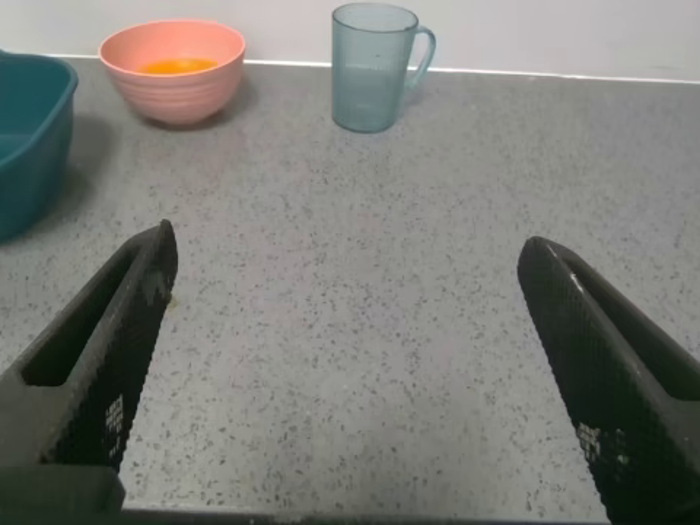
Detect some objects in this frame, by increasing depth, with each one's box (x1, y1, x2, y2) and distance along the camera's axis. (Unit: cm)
- clear blue plastic mug: [332, 3, 436, 133]; 43.9 cm
- pink bowl: [99, 20, 245, 124]; 45.6 cm
- orange object: [139, 58, 217, 74]; 53.7 cm

